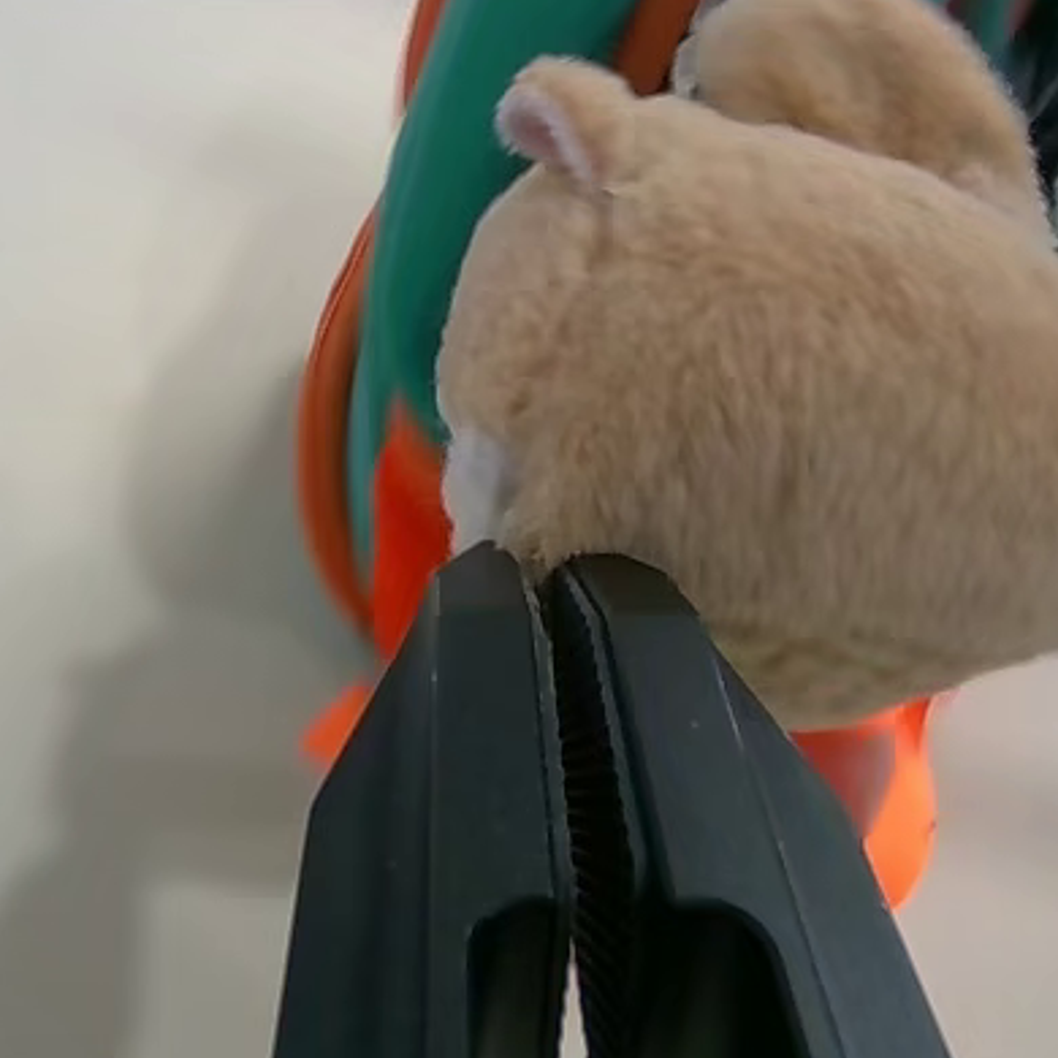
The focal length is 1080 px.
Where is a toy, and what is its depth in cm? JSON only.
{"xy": [812, 410], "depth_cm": 9.5}
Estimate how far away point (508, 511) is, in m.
0.10
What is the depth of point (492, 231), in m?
0.11
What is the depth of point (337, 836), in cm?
6.4
